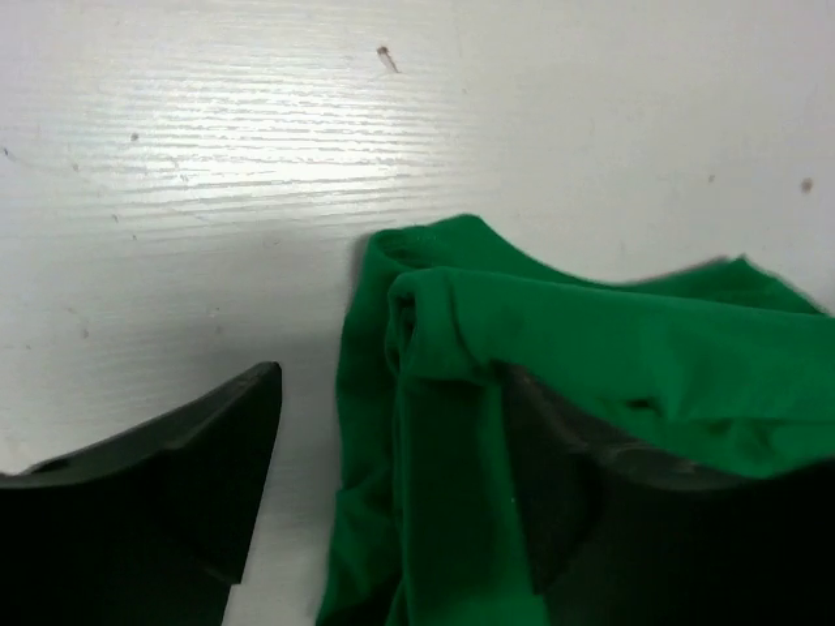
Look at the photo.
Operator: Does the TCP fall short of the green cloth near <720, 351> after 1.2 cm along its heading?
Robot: yes
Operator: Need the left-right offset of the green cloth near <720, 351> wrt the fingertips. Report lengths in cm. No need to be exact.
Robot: right: 12 cm
